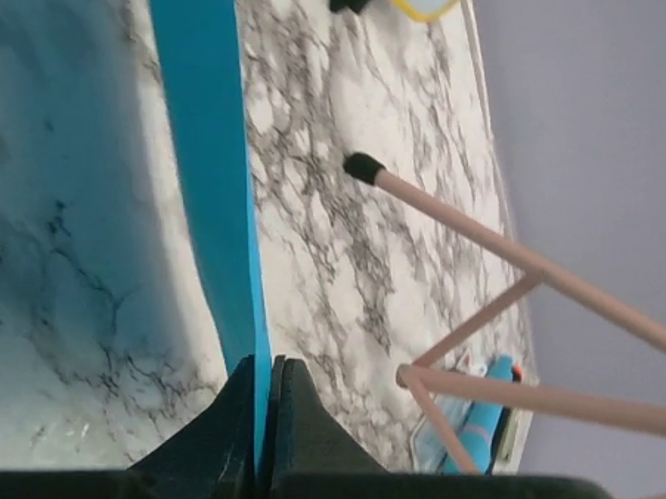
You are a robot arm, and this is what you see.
is the camera less than 50cm away from pixel (x=647, y=257)
Reply YES or NO.
Answer: NO
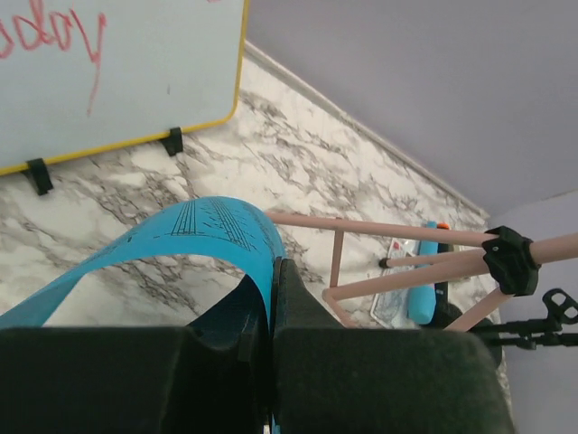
is the camera less than 40cm away from pixel (x=389, y=45)
Reply YES or NO.
Answer: NO
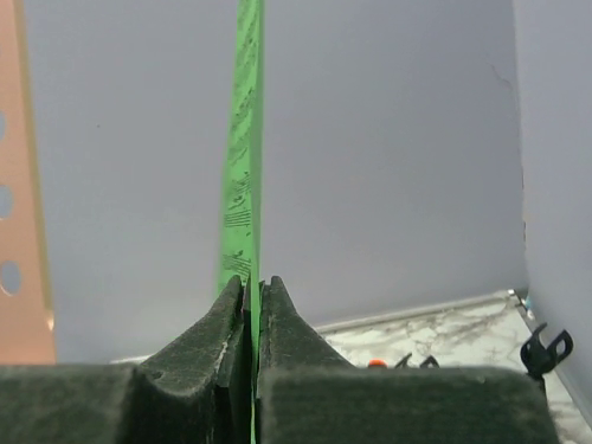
is the camera less than 50cm away from pixel (x=508, y=226)
Reply YES or NO.
Answer: NO
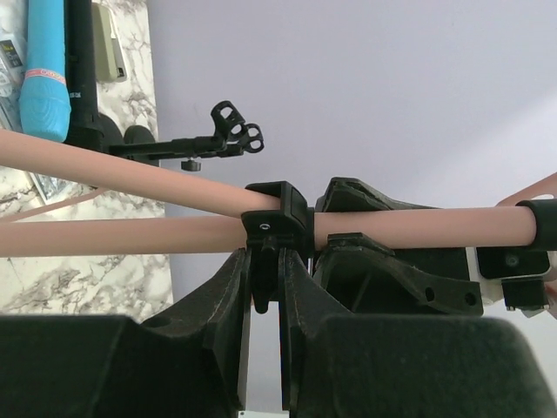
is the camera less than 90cm away from pixel (x=406, y=123)
Reply YES or NO.
Answer: YES
